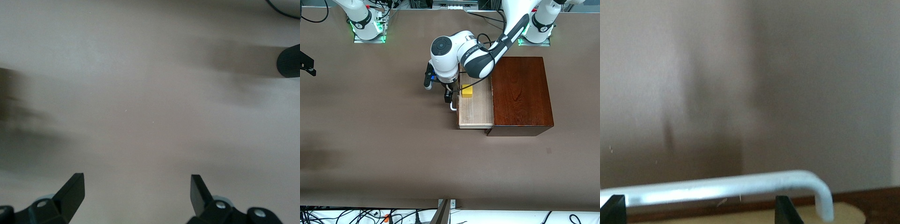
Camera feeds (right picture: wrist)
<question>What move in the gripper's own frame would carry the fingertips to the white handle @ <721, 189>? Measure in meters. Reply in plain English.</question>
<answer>0.014 metres to the right, 0.006 metres up and 0.006 metres forward, relative to the hand.</answer>
